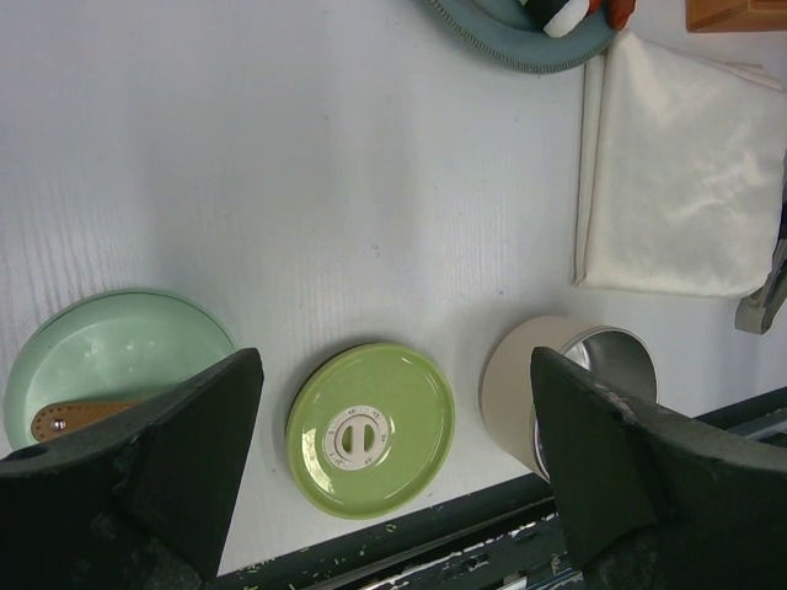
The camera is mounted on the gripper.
(1) If a gripper meant to grasp the rightmost of the black-and-white roll at (x=558, y=17) or the brown handle at (x=55, y=420) in the image slipped onto the other one, which did it end up grasping?
(A) the black-and-white roll
(B) the brown handle
Solution: B
(2) If a finger tracing straight across the picture must touch the lime-green round lid at (x=370, y=427) before the brown handle at (x=55, y=420), does it start from the left or right?
(A) right
(B) left
Solution: A
(3) If you stood in front of the camera looking at it, would the black-and-white roll at (x=558, y=17) be on your right?
(A) no
(B) yes
Solution: A
